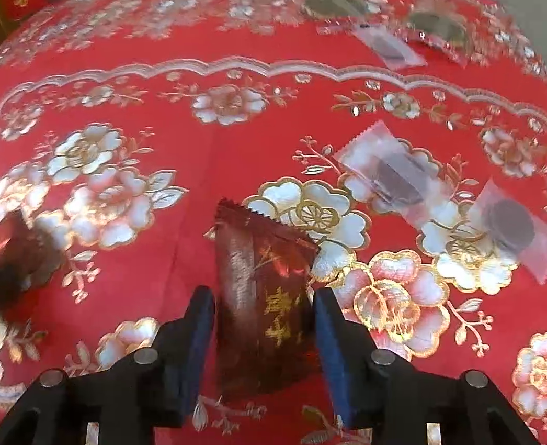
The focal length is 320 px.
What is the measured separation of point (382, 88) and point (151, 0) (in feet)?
1.062

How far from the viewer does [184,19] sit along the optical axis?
281mm

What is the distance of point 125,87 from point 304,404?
253mm

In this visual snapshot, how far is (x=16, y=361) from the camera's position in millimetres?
125

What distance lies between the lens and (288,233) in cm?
12.1

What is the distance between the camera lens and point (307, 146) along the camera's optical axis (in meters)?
0.184

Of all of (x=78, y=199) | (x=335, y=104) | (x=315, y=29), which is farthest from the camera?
(x=315, y=29)

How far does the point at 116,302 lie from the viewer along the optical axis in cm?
14.3

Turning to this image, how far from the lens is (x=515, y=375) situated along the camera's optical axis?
113 mm

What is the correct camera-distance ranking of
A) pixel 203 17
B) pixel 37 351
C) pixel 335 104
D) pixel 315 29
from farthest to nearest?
pixel 203 17 > pixel 315 29 > pixel 335 104 > pixel 37 351

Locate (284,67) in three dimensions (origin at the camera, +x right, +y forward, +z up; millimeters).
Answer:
(9, 224, 117)

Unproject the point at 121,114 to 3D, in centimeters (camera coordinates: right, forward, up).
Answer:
(-11.1, 20.9, 7.9)

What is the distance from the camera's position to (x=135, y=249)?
0.156 meters

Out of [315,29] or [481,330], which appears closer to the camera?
[481,330]

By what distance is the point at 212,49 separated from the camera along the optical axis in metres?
0.243

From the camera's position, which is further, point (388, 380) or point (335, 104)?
point (335, 104)

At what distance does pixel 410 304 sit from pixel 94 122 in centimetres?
23.9

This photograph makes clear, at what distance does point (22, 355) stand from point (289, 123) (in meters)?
0.212

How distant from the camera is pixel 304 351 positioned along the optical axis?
11.2 centimetres

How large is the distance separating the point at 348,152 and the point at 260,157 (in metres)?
0.050

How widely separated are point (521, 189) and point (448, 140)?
60 mm

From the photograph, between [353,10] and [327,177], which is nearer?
[327,177]

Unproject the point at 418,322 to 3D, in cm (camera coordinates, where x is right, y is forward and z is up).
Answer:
(6.7, 13.3, -4.6)
